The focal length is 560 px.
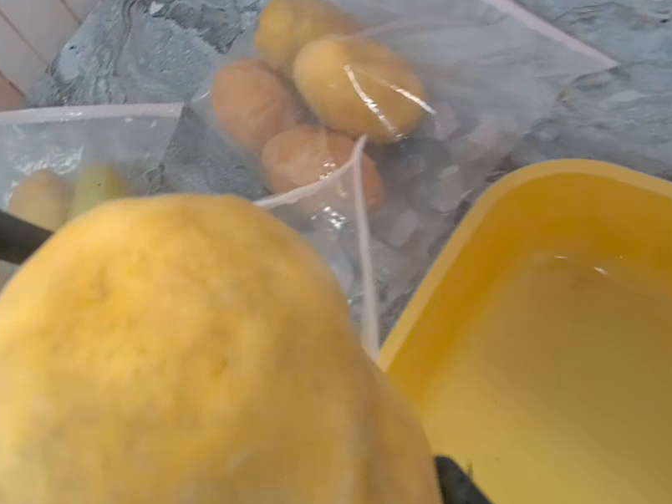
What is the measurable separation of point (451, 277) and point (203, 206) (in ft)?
0.846

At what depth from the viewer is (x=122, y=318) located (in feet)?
0.211

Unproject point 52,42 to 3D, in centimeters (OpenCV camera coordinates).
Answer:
(-38.2, -26.1, 67.1)

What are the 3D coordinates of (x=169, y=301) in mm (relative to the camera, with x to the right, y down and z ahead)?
(-20, 5, 66)

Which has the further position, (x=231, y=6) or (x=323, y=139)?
(x=231, y=6)

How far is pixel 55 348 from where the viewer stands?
0.062 meters

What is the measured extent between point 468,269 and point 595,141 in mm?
139

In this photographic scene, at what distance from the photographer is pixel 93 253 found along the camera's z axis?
0.223 ft

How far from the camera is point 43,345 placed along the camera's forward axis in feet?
0.204

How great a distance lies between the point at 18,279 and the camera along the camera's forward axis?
6.9 centimetres

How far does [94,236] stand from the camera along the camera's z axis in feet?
0.228

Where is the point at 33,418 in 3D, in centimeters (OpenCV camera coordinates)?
(-3.4, 1.7, 6.0)

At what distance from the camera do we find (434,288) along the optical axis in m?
0.311

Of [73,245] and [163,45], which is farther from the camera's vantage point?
[163,45]

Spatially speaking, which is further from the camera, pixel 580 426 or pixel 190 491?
pixel 580 426

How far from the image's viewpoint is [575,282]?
362 mm

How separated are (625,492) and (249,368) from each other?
30.6cm

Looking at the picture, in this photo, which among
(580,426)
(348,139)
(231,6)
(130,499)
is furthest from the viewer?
(231,6)

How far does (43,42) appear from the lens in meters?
0.660

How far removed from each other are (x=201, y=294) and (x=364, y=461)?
0.087 ft

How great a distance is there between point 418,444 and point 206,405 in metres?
0.032

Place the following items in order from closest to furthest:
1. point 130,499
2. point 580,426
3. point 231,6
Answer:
point 130,499, point 580,426, point 231,6
